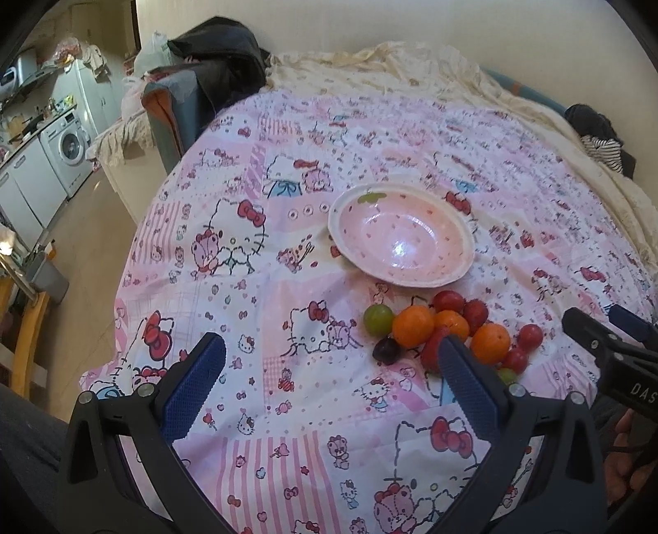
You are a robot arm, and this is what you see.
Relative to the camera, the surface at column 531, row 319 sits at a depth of 23.9cm.
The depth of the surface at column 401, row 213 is 37.0cm.
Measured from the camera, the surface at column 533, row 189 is 40.9cm away.
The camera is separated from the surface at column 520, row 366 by 18.9cm.
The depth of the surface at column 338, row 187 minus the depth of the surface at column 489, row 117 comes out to -34.1cm.
